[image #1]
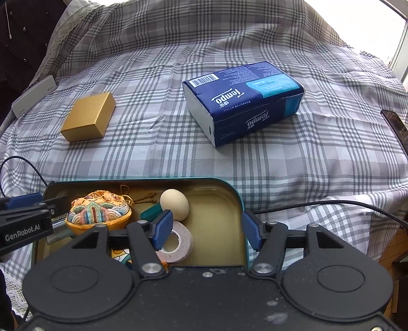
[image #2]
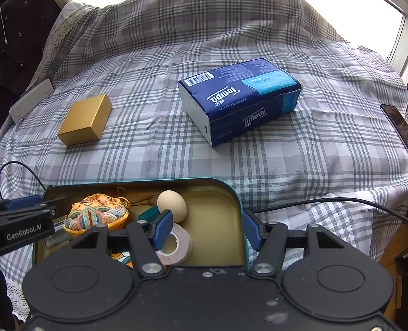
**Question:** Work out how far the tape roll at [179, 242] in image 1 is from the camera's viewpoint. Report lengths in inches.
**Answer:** 7.7 in.

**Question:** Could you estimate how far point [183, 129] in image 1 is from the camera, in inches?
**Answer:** 11.4 in.

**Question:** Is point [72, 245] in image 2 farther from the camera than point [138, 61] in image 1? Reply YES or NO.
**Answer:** NO.

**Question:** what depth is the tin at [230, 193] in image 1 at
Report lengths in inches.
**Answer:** 8.8 in.

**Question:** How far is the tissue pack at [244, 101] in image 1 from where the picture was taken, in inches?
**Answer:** 9.0 in.

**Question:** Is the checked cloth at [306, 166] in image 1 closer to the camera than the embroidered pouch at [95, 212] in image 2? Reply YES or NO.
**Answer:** NO.

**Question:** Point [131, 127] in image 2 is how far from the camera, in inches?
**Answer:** 11.6 in.

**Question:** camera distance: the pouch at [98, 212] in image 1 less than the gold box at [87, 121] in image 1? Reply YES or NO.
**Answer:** YES.

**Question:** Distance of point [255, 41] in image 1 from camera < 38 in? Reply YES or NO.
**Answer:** YES.

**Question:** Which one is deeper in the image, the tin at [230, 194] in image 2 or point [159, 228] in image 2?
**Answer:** The tin at [230, 194] in image 2.

